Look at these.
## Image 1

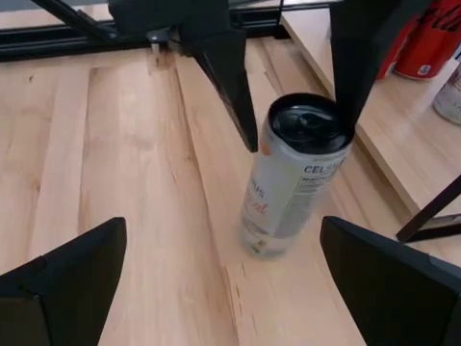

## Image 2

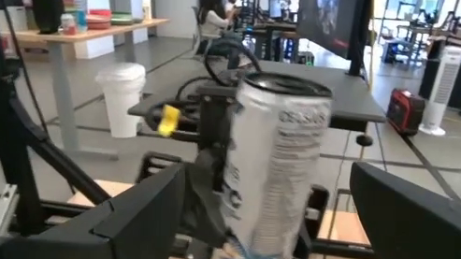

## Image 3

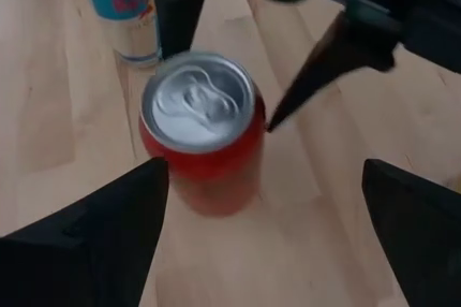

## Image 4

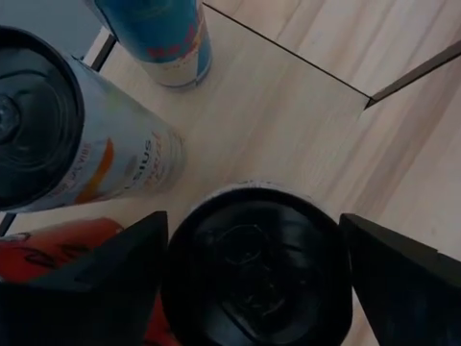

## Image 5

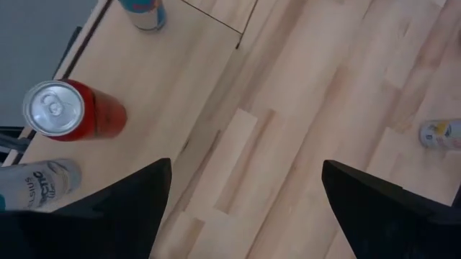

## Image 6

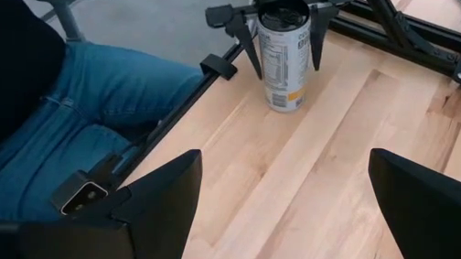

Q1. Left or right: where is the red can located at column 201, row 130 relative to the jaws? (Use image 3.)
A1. left

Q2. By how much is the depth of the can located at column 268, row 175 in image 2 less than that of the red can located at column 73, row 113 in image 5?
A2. 4.7 centimetres

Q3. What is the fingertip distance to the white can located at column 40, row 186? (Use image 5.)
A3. about 26.7 centimetres

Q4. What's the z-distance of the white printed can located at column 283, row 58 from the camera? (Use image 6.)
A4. about 34.6 centimetres

